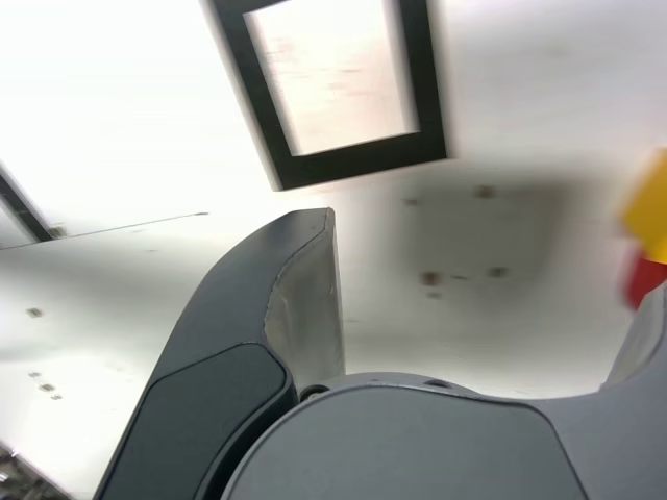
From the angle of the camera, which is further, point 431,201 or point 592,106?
point 431,201

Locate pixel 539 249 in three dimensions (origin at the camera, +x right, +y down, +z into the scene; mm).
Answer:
(119, -1, 231)

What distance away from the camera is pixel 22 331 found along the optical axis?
1.159 ft

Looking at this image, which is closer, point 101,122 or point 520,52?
point 520,52

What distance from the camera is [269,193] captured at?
0.235 metres

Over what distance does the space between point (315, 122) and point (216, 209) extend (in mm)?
84

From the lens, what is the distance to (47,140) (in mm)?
235

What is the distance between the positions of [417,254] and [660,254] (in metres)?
0.115

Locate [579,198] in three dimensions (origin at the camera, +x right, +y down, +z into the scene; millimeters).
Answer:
(130, -27, 210)

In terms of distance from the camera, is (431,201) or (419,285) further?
(419,285)

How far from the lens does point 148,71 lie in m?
0.203

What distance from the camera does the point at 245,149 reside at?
0.221 m

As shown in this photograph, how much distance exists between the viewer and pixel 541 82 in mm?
181

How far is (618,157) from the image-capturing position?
7.66 inches

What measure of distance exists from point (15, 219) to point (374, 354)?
0.269 meters

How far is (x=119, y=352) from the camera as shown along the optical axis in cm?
35.1

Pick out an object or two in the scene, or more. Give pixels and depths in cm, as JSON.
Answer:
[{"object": "yellow cube", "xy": [650, 206], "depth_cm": 18.9}]

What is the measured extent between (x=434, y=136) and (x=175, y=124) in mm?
136
